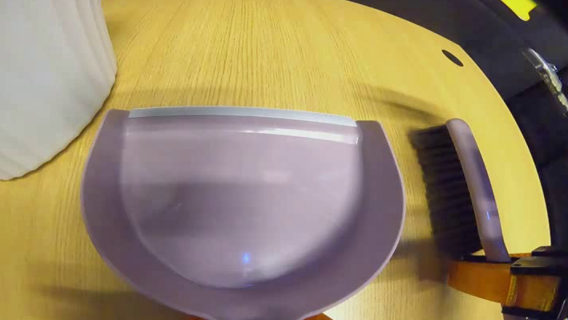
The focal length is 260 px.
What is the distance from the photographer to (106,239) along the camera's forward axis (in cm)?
10.5

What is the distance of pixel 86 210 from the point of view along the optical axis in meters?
0.105

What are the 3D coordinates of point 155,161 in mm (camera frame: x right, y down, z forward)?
(-83, -2, 153)

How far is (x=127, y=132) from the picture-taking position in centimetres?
15.5

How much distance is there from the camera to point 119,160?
14.6cm

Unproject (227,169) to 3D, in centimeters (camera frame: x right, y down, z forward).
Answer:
(-3.6, 0.7, 16.2)

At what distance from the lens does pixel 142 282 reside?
9.6 cm

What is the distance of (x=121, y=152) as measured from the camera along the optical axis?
14.8 centimetres

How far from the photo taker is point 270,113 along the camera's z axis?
17.2cm

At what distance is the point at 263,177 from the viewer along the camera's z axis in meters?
0.165

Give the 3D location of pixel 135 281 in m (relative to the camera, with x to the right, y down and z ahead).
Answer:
(-0.071, 0.063, 0.094)

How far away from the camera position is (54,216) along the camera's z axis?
13.9 cm

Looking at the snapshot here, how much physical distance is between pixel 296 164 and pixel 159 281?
0.391ft
